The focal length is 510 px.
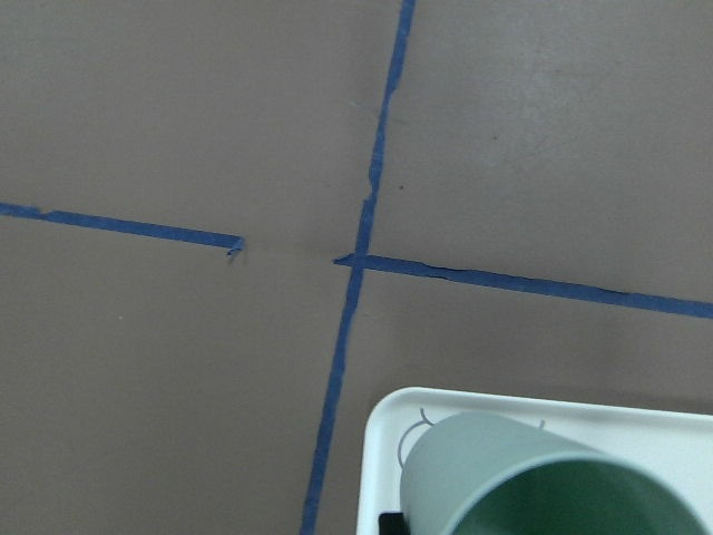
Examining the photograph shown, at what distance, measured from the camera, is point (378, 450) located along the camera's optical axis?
0.339 m

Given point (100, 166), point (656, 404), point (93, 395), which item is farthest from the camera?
point (100, 166)

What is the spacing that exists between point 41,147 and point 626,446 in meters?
0.489

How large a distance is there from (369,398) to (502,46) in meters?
0.271

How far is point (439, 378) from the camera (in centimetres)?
34.5

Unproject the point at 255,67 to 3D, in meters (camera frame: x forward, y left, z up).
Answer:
(0.406, 0.081, 0.156)

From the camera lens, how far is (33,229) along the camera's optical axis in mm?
414

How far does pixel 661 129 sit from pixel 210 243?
12.91 inches

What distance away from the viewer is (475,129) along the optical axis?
36.9cm

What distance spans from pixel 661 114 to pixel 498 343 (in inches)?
7.57

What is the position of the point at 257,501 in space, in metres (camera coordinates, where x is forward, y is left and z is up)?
(0.350, 0.068, -0.160)

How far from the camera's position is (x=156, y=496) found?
362 millimetres

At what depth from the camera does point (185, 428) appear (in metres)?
0.367

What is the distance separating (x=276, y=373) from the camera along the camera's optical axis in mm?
363

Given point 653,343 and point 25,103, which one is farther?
point 25,103

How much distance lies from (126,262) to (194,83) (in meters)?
0.152

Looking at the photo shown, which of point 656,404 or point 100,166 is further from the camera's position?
point 100,166

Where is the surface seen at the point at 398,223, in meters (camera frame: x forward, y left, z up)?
(0.367, -0.029, 0.030)

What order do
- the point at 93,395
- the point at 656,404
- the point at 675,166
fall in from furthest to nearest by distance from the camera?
the point at 93,395 > the point at 675,166 > the point at 656,404

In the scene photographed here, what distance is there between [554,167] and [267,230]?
0.682 ft

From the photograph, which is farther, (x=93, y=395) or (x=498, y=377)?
(x=93, y=395)

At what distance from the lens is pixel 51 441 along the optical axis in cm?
38.1

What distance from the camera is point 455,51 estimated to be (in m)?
0.382
